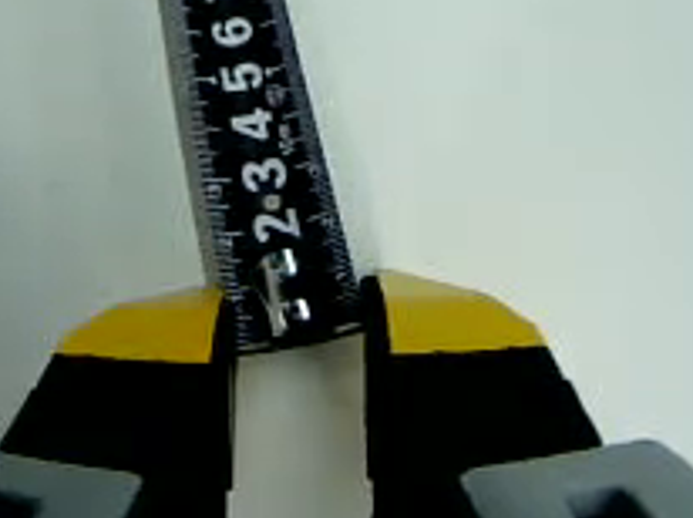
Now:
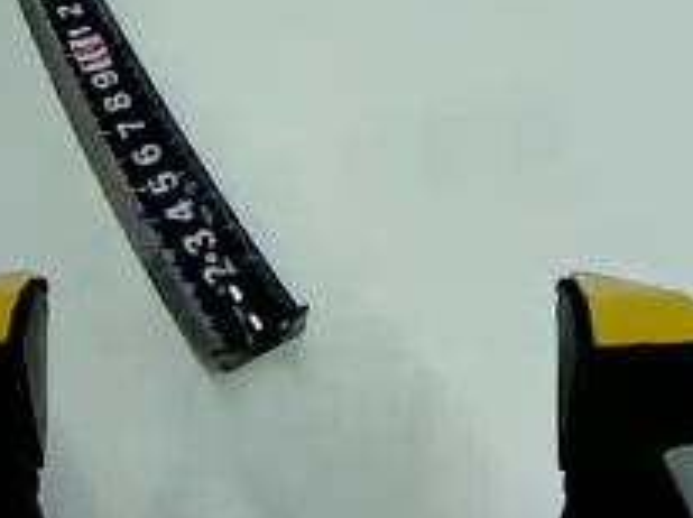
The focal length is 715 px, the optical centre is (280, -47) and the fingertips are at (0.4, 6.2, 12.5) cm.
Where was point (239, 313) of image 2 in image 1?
[280, 296]
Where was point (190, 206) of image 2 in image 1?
[266, 121]
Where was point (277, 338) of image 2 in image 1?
[322, 338]
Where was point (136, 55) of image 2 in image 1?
out of view
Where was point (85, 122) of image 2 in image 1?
out of view
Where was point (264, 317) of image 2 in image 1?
[314, 307]
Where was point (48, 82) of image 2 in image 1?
out of view
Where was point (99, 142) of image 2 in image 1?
out of view
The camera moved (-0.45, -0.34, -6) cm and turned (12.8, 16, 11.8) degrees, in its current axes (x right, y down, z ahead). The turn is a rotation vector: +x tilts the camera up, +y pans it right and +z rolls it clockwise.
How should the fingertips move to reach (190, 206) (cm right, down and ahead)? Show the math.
In image 1: (266, 121)
Lens distortion: too large to triangulate
Depth by eye: about 17.6 cm
Right of the camera: about -2.3 cm
Down from the camera: about 6.6 cm
Offset = (right, down, depth) - fingertips = (-2.3, 6.6, 17.6) - (0.4, 6.2, 12.5) = (-2.7, 0.4, 5.1) cm
Between the fingers? no
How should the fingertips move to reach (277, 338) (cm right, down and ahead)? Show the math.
In image 1: (322, 338)
Lens distortion: noticeable, but triangulation still works here
Corrected for the turn = (322, 338) rotated by (-12.8, -16, -11.8) degrees = (222, 582)
Parallax in y = 582 - 338 = 244 px
Pixels from centre = 582 - (-47) = 629 px
Depth = (focal length * move down - pixels from centre * move ahead) / parallax = (715 * (-0.34) - 629 * (-6)) / 244 = (-243.1 - (-3774)) / 244 = 3530.9 / 244 = 14.5 cm
Right of the camera: about -0.1 cm
Down from the camera: about 8.7 cm
Offset = (right, down, depth) - fingertips = (-0.1, 8.7, 14.5) - (0.4, 6.2, 12.5) = (-0.5, 2.5, 2.0) cm
Between the fingers? no
